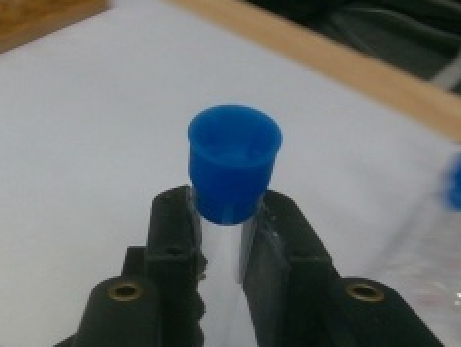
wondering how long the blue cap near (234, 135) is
0.021m

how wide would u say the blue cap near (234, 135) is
0.014m

